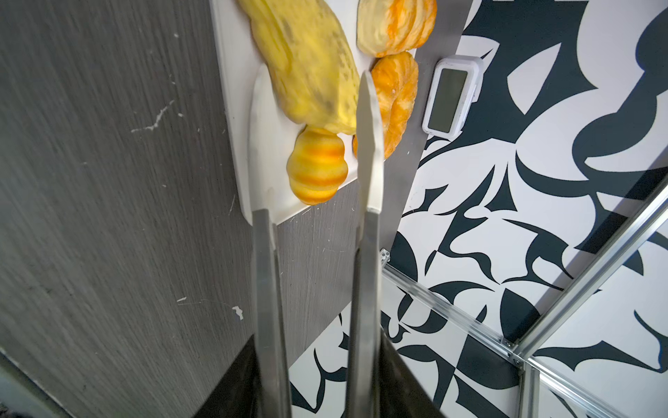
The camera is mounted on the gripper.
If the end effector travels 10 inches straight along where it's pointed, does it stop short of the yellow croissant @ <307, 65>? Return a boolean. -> False
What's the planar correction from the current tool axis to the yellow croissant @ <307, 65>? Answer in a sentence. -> Lining the jaws up with the yellow croissant @ <307, 65> requires a translation of 0.2 inches left and 3.9 inches up.
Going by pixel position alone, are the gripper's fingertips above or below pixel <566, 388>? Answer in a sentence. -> The gripper's fingertips appear above pixel <566, 388> in the frame.
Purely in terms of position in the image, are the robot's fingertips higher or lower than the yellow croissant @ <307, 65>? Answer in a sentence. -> The robot's fingertips are lower in the image.
